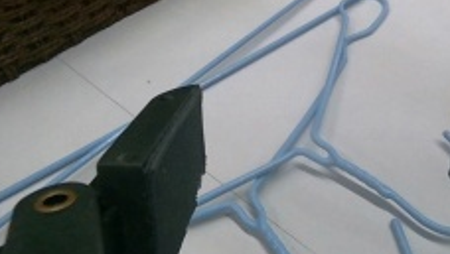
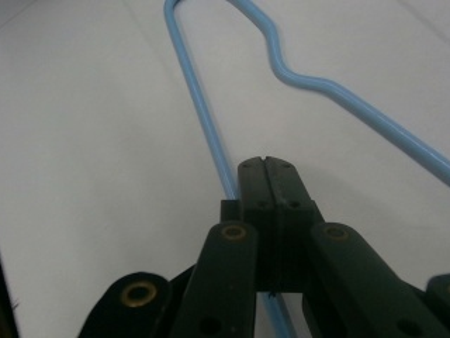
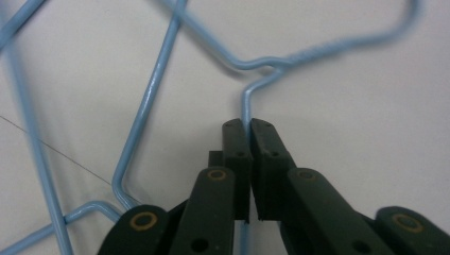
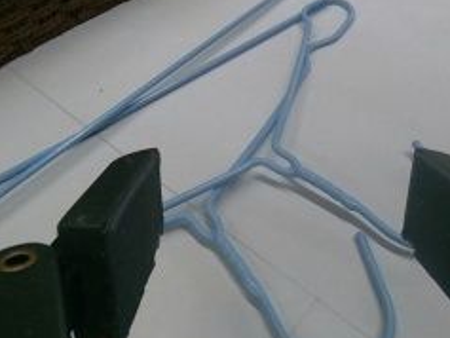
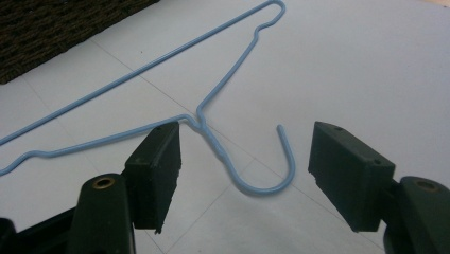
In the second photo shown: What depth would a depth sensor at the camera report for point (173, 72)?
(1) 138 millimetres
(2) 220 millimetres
1
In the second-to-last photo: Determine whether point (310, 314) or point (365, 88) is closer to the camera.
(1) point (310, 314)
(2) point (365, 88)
1
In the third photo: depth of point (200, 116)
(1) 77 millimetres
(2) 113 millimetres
2
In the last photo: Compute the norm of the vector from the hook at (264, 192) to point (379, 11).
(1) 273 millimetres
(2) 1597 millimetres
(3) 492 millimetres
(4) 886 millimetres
1
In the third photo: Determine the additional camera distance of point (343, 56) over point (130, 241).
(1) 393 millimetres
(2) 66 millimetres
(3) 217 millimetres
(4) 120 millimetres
2
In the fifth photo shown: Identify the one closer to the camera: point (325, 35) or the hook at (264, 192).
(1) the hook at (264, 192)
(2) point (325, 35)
1
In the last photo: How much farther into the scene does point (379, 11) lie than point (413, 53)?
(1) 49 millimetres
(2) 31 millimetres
1
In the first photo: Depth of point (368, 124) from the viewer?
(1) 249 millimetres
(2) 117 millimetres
1
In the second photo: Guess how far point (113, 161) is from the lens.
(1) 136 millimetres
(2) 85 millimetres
1
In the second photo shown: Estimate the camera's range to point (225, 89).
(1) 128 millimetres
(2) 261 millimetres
1
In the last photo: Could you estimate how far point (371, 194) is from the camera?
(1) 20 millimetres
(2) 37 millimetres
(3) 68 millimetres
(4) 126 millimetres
3
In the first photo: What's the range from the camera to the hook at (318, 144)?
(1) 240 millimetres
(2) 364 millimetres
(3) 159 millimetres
1
